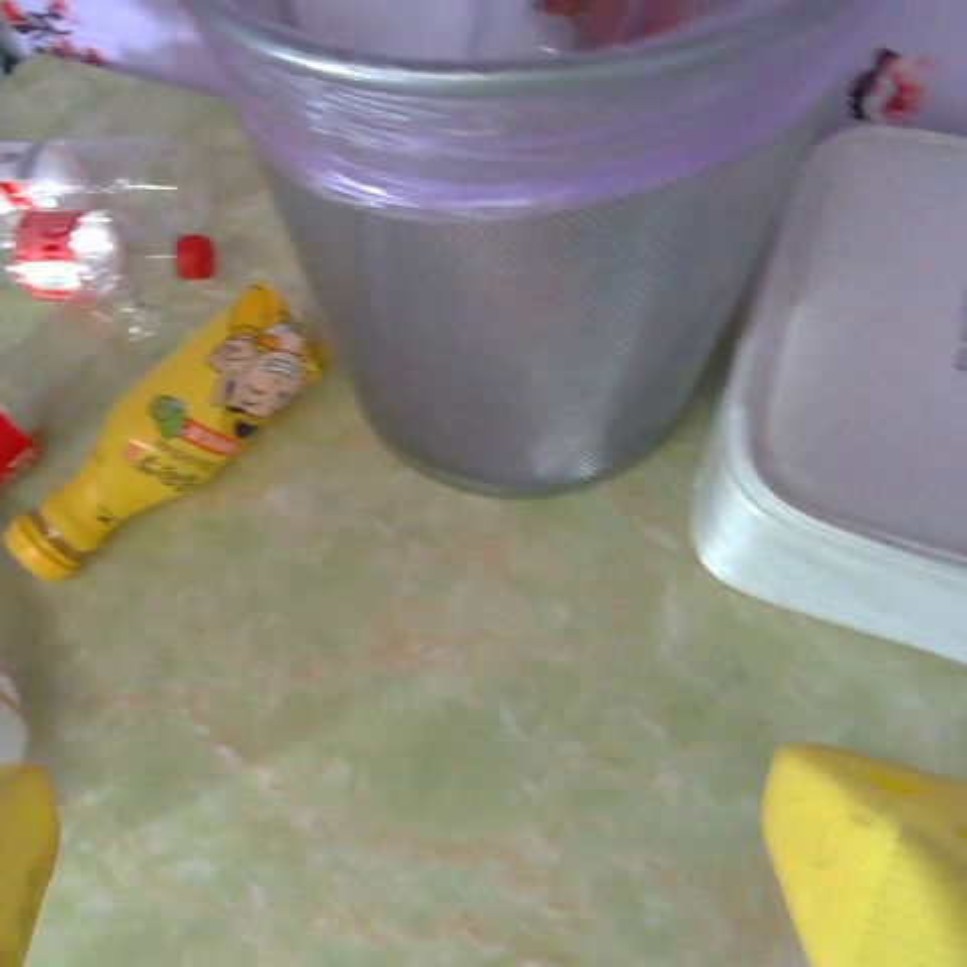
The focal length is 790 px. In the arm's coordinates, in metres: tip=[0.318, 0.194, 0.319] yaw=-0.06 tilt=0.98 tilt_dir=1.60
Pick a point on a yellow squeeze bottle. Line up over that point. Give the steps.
Yellow squeeze bottle: at (200, 403)
Where the gripper would land: (492, 908)
Gap right in the picture ≈ -0.139 m
Gap up in the picture ≈ 0.244 m
Picture right, in the arm's axes = (cos(yaw), sin(yaw)) = (cos(-0.06), sin(-0.06)) = (0.998, -0.060)
Picture up, in the arm's axes = (-sin(yaw), cos(yaw)) = (0.060, 0.998)
Move = gap right × picture right + gap up × picture up = -0.139 × (0.998, -0.060) + 0.244 × (0.060, 0.998) = (-0.124, 0.252) m
Goal = tip + move = (0.318, 0.194) + (-0.124, 0.252) = (0.194, 0.446) m
Length of the move = √((-0.124)² + 0.252²) = 0.281 m
Already lined up (within 0.02 m)? 0.281 ≥ 0.02, so no
